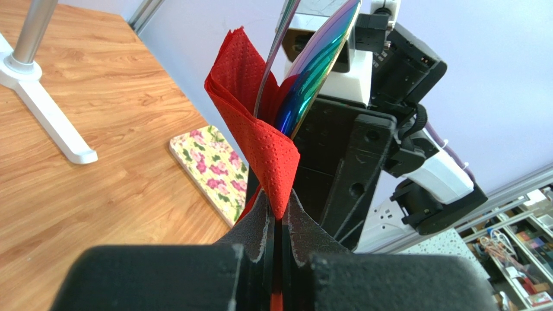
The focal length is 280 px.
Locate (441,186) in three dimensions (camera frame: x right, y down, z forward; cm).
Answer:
(23.9, 4.2, 41.4)

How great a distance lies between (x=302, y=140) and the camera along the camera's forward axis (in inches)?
7.63

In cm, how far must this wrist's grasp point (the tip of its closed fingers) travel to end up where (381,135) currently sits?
6.8

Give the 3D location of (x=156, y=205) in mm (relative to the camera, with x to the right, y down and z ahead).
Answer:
(-234, 89, 526)

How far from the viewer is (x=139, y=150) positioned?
22.40 inches

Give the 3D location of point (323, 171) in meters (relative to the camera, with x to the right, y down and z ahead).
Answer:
(0.030, 0.009, 0.197)

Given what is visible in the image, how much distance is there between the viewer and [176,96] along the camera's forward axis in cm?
77.9

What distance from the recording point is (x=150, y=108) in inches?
26.21

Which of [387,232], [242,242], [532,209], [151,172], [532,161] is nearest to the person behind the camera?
[242,242]

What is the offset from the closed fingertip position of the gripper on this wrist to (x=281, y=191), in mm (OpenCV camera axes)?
(1, -6, -41)

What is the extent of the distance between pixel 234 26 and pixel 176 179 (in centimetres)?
47.5

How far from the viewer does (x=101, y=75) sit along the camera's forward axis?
60.2cm

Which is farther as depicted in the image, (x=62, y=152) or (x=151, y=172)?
(x=151, y=172)

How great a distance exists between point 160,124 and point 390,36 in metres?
0.58

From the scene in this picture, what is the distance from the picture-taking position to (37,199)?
1.247 ft

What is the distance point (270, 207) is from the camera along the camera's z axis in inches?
4.32

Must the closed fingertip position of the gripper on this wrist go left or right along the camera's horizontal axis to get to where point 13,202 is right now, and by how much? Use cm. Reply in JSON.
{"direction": "left", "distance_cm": 34.3}

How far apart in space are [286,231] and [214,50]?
84.4 centimetres

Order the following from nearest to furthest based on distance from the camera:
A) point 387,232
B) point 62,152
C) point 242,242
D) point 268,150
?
point 242,242
point 268,150
point 62,152
point 387,232

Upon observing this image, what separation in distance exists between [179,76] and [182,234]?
546 millimetres

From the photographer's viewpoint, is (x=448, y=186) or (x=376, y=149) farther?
(x=448, y=186)

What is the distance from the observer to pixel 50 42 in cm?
54.7

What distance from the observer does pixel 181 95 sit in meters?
0.80

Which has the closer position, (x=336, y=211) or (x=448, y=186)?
(x=336, y=211)

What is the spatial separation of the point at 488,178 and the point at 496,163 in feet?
0.15

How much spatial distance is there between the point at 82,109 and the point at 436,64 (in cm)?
57.5

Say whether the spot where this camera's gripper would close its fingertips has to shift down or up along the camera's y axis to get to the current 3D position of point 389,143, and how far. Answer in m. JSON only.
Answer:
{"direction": "up", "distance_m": 0.027}
